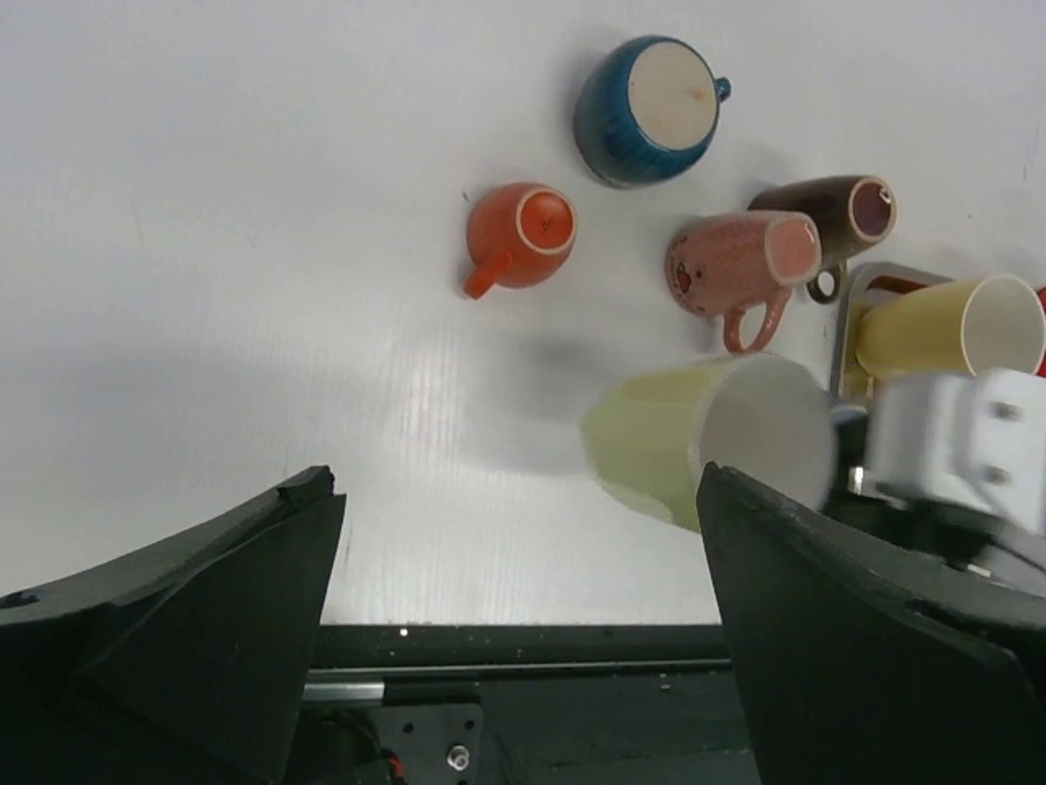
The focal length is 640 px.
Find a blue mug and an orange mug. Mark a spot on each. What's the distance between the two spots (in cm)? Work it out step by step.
Blue mug: at (648, 105), depth ≈ 37.1 cm
Orange mug: at (525, 221), depth ≈ 35.8 cm
Offset in the image plane ≈ 10.1 cm
Depth offset = 37.1 - 35.8 = 1.3 cm
Total distance = √(offset in the image plane² + depth offset²) = √(10.1² + 1.3²) = 10.2 cm
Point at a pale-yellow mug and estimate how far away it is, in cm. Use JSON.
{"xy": [960, 326], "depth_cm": 41.8}
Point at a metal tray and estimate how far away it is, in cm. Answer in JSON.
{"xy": [876, 282], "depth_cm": 51.4}
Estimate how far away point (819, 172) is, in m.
0.495
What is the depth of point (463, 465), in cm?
40.9
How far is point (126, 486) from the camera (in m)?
0.344
